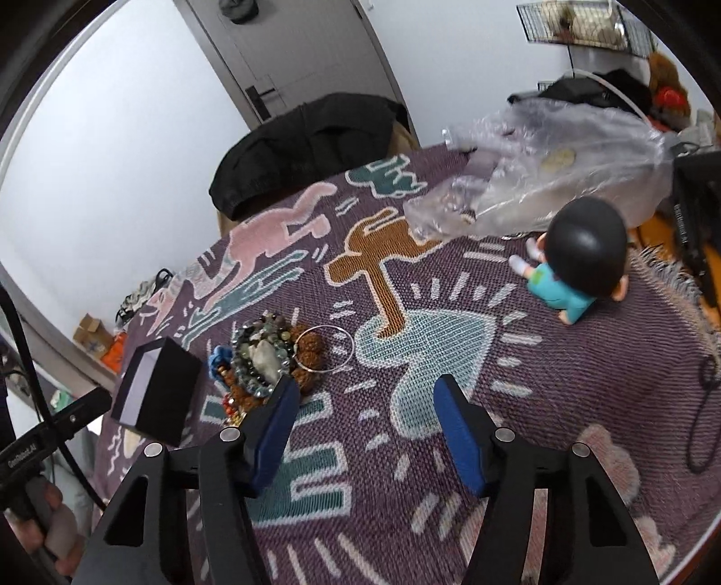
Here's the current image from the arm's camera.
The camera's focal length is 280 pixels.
> What depth would a depth sensor at the camera report for point (448, 96) (meters)? Format: JSON
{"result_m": 0.923}
> How far away does point (161, 416) sit from the point where this was shot (meters)? Format: JSON
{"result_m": 0.211}
> Point (371, 279) — depth (meters)? Format: JSON
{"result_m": 0.273}
> From this vantage point, how far off is point (406, 493) (meters)? Format: JSON
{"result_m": 0.141}
> Depth order question: does point (591, 230) come after point (309, 407) going away from the camera? Format: JSON
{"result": false}
> Less than 0.6 m from the camera: is that where point (440, 288) is? Format: JSON
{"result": true}
